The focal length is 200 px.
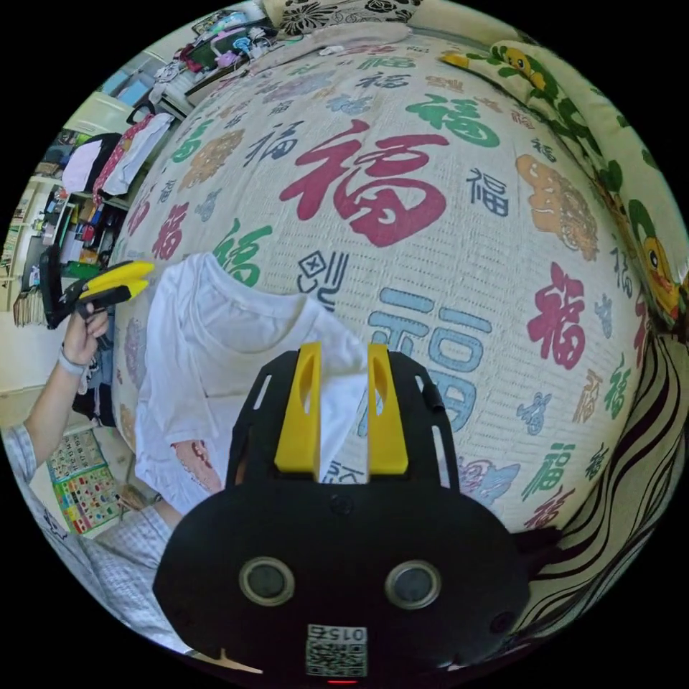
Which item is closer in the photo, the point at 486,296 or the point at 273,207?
the point at 486,296

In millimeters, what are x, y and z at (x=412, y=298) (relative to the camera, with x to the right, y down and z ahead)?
(64, -49, 187)

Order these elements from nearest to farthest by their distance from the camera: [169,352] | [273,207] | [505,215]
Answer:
1. [505,215]
2. [273,207]
3. [169,352]

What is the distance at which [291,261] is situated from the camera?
0.21m

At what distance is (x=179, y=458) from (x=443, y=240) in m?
0.56

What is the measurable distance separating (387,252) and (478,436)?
22.0 centimetres

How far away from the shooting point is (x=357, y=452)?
20.9 cm

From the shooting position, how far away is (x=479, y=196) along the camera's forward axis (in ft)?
0.53

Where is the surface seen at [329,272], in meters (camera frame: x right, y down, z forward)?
(-0.018, -0.080, 0.200)

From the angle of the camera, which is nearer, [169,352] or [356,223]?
[356,223]

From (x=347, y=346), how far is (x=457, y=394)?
0.12 m

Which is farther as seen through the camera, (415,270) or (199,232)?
(199,232)

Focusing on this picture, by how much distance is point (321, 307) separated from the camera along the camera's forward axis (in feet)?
0.67

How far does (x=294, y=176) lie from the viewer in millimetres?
200

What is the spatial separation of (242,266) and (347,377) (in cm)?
18.5

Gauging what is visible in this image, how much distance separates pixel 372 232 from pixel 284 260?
0.10m

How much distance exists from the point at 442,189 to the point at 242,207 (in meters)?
0.26

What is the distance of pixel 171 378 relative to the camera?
0.27 metres

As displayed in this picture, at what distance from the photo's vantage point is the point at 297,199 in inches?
7.92

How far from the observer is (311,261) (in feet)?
0.67

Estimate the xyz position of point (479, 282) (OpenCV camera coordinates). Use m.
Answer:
(0.135, -0.068, 0.173)

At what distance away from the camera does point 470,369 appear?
0.594ft

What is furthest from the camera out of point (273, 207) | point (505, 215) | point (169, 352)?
point (169, 352)
